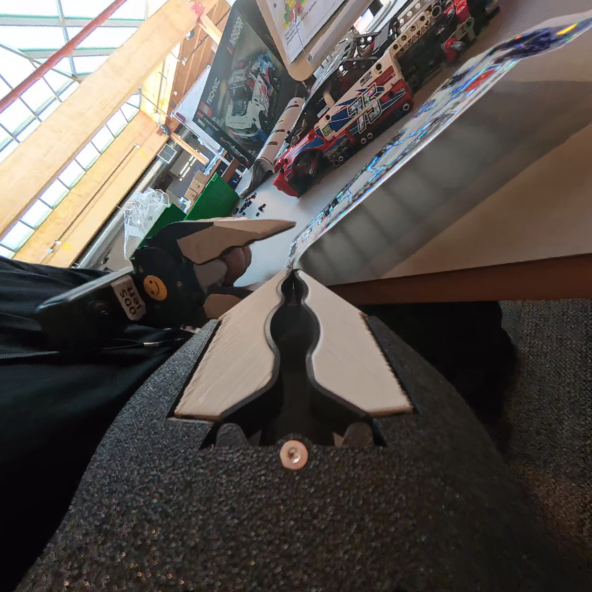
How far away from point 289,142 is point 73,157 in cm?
609.5

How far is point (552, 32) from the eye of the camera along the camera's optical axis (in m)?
0.10

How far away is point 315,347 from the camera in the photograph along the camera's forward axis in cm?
8.9

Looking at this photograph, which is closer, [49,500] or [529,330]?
[49,500]

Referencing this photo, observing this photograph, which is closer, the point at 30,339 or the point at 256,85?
the point at 30,339

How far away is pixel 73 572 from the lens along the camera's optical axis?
0.04m

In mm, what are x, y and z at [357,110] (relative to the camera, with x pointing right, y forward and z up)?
(64, 257, 192)

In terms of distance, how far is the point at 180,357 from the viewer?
79 millimetres

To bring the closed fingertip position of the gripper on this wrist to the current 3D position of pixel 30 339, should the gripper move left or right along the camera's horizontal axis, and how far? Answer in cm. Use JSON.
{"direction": "left", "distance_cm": 25.2}

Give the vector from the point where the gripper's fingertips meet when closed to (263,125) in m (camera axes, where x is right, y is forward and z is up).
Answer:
(-0.109, 0.686, 0.560)

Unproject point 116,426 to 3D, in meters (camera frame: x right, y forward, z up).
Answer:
(-0.044, 0.060, -0.032)

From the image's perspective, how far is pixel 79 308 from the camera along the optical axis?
166 mm

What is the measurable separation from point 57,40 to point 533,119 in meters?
8.28

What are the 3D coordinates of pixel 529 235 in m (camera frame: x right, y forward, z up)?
(0.097, 0.103, 0.025)

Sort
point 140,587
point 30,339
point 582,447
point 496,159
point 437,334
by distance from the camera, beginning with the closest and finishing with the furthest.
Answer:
point 140,587, point 496,159, point 30,339, point 437,334, point 582,447

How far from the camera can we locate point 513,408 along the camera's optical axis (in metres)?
0.59

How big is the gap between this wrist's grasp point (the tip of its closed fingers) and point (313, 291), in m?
0.04

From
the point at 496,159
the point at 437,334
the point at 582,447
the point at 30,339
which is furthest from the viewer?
the point at 582,447

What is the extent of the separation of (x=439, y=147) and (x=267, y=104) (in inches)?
31.94

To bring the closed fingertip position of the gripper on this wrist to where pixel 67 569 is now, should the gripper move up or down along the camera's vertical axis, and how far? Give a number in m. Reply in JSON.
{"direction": "down", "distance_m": 0.056}

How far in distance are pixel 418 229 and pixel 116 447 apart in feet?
0.55

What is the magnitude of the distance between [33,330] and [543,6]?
1.582 feet

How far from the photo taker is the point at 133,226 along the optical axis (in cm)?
95.1

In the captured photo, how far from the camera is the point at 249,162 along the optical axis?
1028 mm

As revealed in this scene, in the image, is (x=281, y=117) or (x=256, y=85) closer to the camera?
(x=281, y=117)

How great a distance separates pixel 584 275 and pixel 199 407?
14.0 centimetres

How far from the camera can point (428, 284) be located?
139 millimetres
